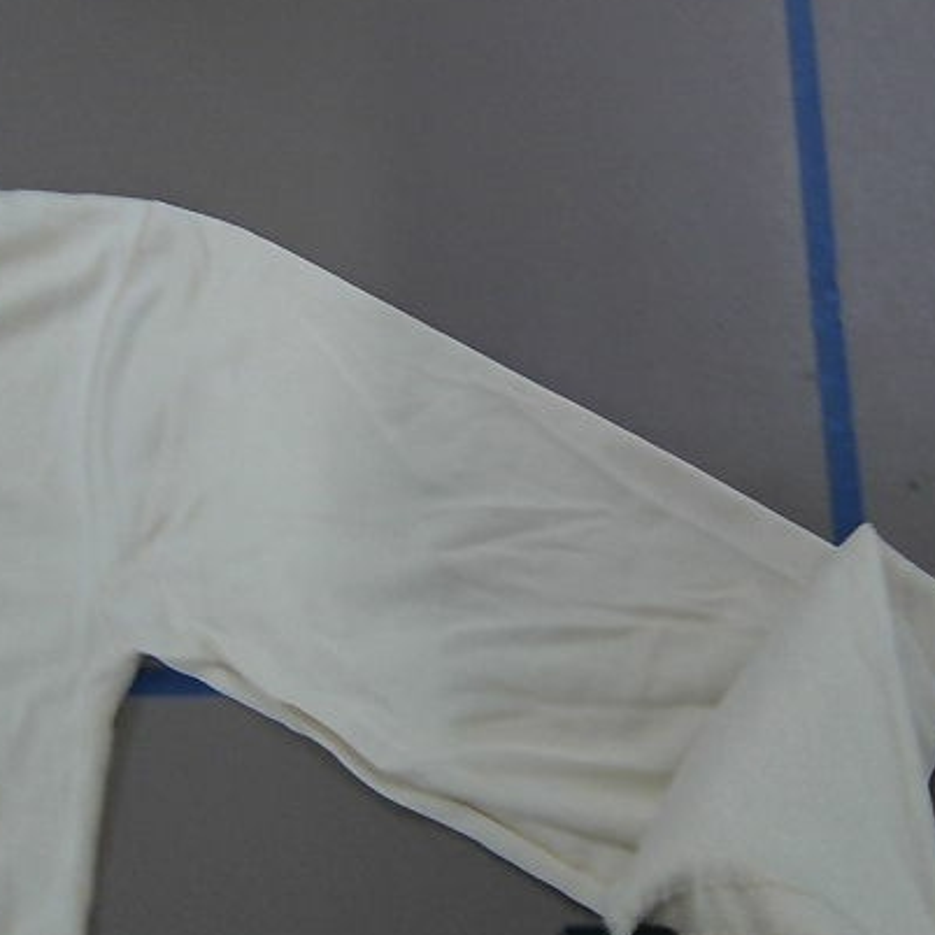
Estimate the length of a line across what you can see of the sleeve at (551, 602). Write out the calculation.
True span ≈ 13.8 cm
Edges: (446, 823), (631, 435)
Apparent span = √((631 - 446)² + (823 - 435)²) = 430 px
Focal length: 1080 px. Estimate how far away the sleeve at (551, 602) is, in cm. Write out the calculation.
Depth = focal length · true span / apparent span = 1080 · 13.8 / 430 = 34.7 cm
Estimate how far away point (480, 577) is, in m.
0.360
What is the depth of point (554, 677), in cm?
34.4
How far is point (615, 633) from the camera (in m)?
0.344
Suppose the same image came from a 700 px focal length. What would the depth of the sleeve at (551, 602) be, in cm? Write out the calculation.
Depth = focal length · true span / apparent span = 700 · 13.8 / 430 = 22.5 cm
